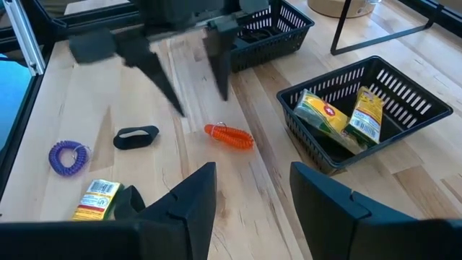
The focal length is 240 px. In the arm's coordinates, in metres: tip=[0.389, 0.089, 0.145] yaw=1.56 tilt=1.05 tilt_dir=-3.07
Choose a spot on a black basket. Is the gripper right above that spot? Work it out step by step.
Black basket: pixel (426, 108)
Going straight down, the gripper lands at: (268, 247)
Offset right in the image ≈ 0.194 m
Offset up in the image ≈ 0.133 m
Image right, in the arm's axes = (cos(yaw), sin(yaw)) = (cos(1.56), sin(1.56)) = (0.011, 1.000)
Image up, in the arm's axes = (-sin(yaw), cos(yaw)) = (-1.000, 0.011)
Move = offset right × image right + offset up × image up = 0.194 × (0.011, 1.000) + 0.133 × (-1.000, 0.011) = (-0.131, 0.195) m
Target = tip + move = (0.389, 0.089) + (-0.131, 0.195) = (0.258, 0.284) m
Length of the move = √((-0.131)² + 0.195²) = 0.235 m
Lined up (within 0.02 m)? 0.235 ≥ 0.02, so no
